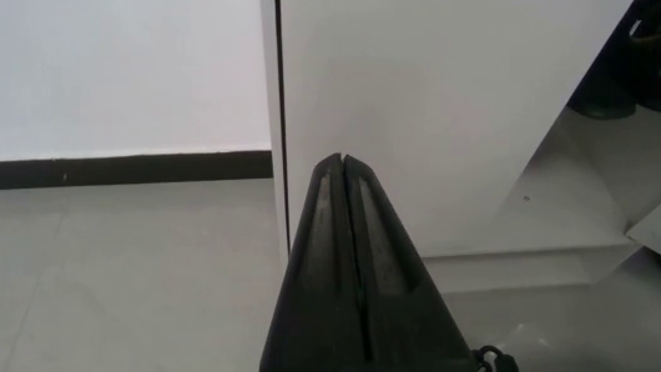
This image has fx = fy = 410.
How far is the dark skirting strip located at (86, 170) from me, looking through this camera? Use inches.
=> around 25.5 inches
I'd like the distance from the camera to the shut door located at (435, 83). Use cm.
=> around 31.3 centimetres
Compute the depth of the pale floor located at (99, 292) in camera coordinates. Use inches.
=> around 22.8 inches
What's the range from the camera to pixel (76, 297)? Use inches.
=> around 22.5 inches
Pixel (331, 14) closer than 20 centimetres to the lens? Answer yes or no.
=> no
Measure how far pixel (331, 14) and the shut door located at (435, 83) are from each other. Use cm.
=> around 10.1 centimetres
